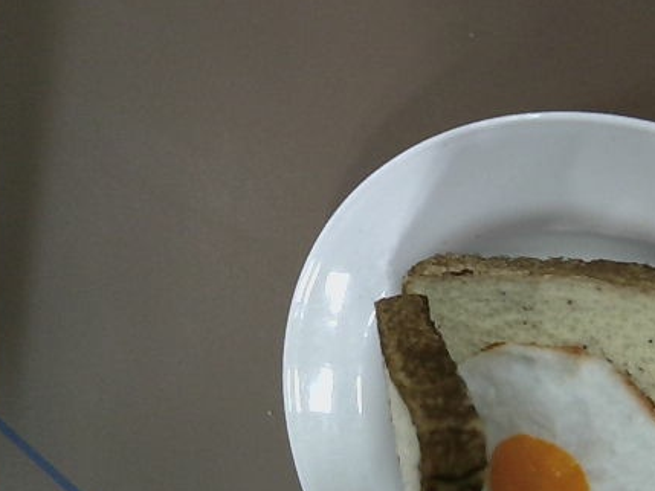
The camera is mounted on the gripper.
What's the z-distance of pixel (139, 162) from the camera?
I'd say 36.2 cm.
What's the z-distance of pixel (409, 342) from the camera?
I'd say 16.3 cm.
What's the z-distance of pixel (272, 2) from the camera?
I'd say 28.9 cm.
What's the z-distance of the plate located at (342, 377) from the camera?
I'd say 27.6 cm.
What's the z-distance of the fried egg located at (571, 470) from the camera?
I'd say 21.7 cm.
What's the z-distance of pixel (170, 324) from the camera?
I'd say 37.5 cm.
